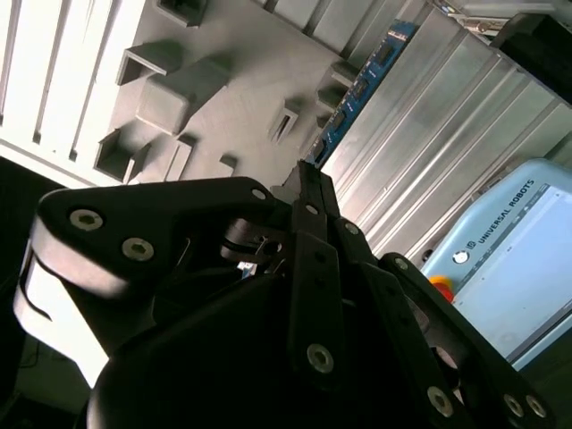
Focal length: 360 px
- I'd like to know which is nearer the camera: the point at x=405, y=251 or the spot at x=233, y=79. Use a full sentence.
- When the point at x=405, y=251 and the spot at x=233, y=79 are compared by distance to the camera, the closer is the spot at x=233, y=79.
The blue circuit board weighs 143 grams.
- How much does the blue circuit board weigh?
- 143 grams
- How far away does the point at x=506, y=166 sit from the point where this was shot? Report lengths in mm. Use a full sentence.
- The point at x=506, y=166 has a depth from the camera of 371 mm.
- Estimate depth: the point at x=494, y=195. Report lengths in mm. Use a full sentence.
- The point at x=494, y=195 is at a depth of 343 mm.
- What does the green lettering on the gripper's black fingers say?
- There is no green lettering visible on the gripper's black fingers, which have silver-coloured screws or pins.
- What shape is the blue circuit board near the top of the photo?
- A long, thin rectangle
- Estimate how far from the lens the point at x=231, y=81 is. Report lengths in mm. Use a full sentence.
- In this image, the depth of the point at x=231, y=81 is roughly 335 mm.
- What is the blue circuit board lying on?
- The blue circuit board is lying on the silver-grey metal surface.
